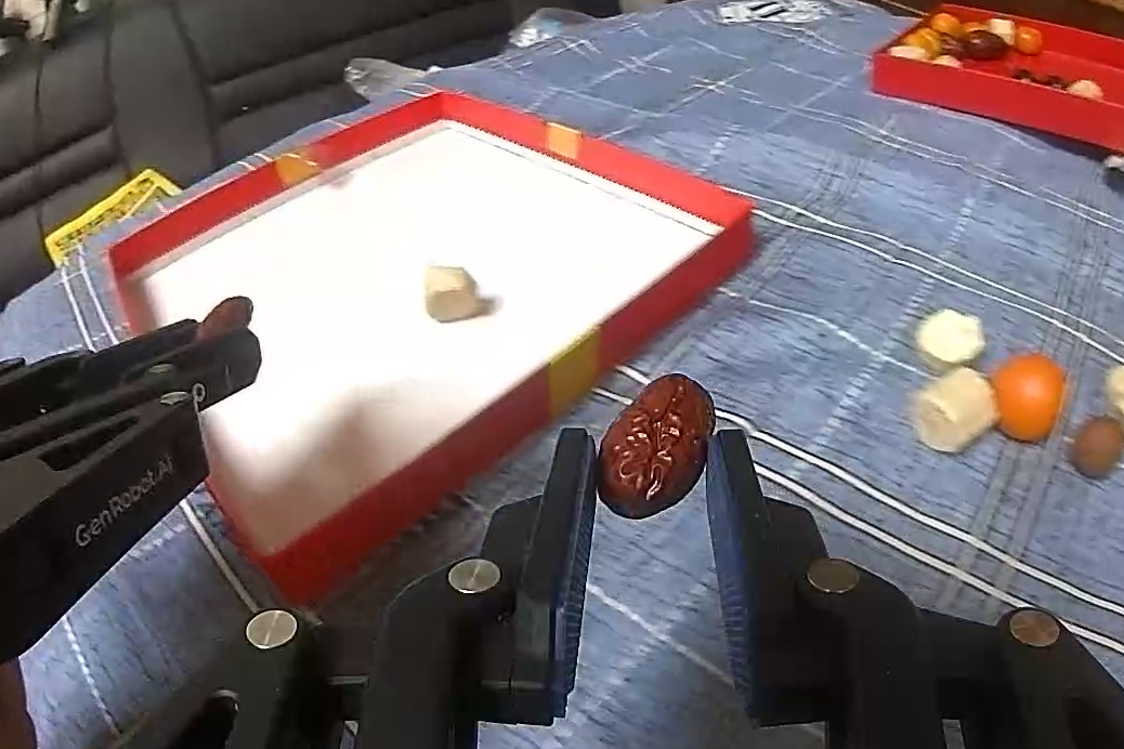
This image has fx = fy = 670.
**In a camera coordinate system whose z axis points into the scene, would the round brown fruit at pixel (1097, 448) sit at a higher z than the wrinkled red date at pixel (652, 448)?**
yes

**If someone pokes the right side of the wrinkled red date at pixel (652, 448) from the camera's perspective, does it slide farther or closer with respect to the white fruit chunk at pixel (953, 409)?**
farther

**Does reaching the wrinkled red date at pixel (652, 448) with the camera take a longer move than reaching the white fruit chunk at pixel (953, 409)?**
no

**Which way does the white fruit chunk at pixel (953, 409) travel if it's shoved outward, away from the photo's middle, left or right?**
right

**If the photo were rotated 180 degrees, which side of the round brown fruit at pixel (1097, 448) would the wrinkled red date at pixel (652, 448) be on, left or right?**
right

